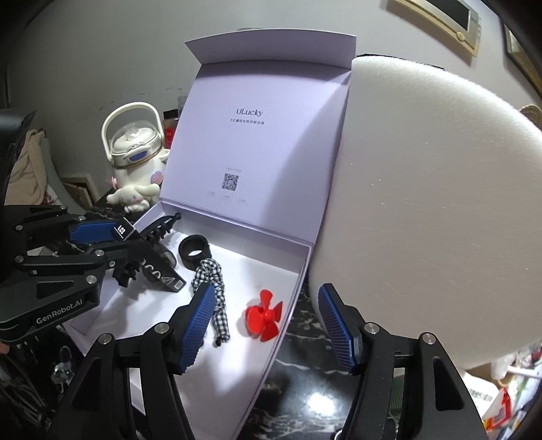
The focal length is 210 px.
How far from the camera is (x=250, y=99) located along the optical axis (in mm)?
220

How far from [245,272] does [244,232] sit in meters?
0.05

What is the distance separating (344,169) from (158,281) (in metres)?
0.25

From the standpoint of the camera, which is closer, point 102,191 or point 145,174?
point 145,174

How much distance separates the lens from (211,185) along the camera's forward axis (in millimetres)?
246

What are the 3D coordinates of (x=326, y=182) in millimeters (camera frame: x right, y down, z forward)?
(62, -51, 208)

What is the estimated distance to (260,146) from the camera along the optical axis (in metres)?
0.22

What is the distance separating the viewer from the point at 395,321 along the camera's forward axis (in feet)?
0.43

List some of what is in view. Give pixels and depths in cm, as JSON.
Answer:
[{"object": "red propeller", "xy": [263, 318], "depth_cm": 19.3}, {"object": "carton", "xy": [123, 231], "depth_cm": 14.7}]

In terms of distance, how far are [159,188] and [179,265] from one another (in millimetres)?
108

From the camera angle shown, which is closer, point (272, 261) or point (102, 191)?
point (272, 261)

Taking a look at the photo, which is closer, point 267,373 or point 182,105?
point 267,373

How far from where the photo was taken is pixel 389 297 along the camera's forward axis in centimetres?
13.2

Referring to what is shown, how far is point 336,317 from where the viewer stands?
8.6 centimetres

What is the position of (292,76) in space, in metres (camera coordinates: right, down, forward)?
(0.031, -0.190, 0.203)

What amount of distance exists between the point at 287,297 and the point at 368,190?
156 mm

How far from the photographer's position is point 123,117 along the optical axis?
45.5 cm

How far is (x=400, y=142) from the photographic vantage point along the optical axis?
9.2 cm
